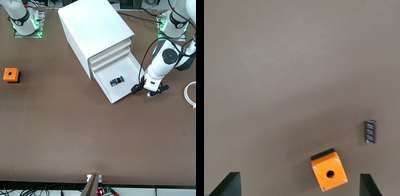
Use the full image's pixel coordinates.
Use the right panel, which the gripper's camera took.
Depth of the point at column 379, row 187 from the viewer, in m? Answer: about 0.593 m
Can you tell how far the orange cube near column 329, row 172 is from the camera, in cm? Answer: about 52.9 cm
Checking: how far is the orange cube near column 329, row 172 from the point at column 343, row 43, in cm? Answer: about 34.1 cm
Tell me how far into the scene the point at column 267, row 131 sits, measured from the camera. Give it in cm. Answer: about 55.8 cm
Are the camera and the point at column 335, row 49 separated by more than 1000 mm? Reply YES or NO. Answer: NO
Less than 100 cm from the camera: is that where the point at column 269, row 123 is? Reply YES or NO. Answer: YES
